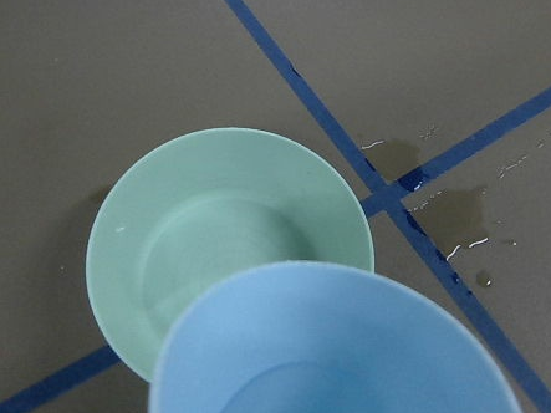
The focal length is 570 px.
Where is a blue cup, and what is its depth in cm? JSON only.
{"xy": [300, 353], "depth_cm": 17.2}
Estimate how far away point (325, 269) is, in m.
0.161
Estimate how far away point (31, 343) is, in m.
0.264
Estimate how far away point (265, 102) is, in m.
0.335
